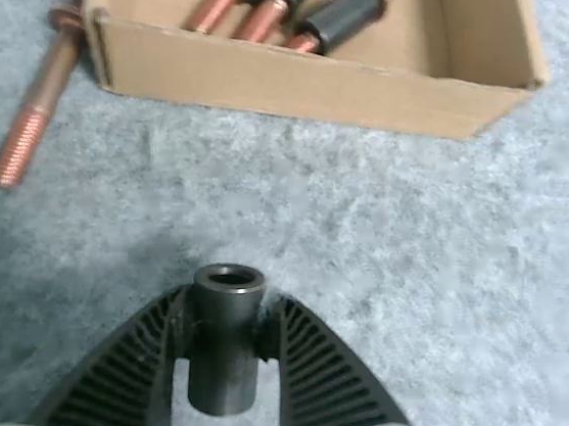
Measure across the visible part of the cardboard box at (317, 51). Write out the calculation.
Real span ≈ 16.0 cm
Edges: (91, 51), (541, 51)
Span in pixels = 541 − 91 = 450 px
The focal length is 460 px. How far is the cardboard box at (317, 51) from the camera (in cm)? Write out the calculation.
Depth = focal length × real span / span in pixels = 460 × 16.0 / 450 = 16.4 cm
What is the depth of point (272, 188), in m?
0.169
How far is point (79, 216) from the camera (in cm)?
15.2
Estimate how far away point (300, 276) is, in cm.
15.9
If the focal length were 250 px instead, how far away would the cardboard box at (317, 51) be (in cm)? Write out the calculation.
Depth = focal length × real span / span in pixels = 250 × 16.0 / 450 = 8.9 cm
